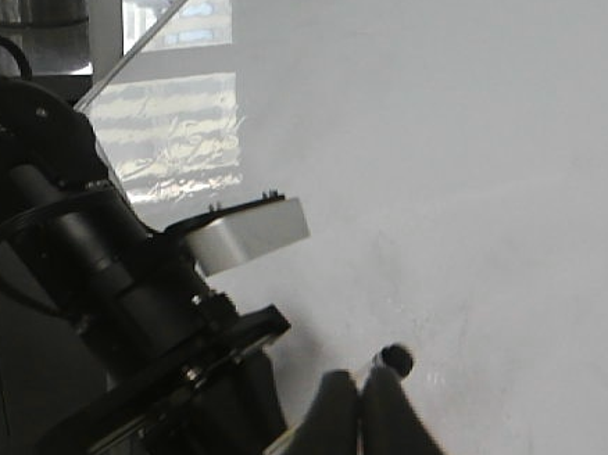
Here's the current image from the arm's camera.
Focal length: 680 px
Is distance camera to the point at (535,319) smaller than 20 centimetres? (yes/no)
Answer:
no
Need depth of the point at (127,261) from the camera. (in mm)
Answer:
The depth is 317 millimetres.
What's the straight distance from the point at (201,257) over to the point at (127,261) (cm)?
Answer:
That's roughly 4.7 centimetres.
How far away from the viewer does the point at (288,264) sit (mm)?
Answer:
That's 489 millimetres.
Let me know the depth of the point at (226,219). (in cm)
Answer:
Maybe 28.5 centimetres.
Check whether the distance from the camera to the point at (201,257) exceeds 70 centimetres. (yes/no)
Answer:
no
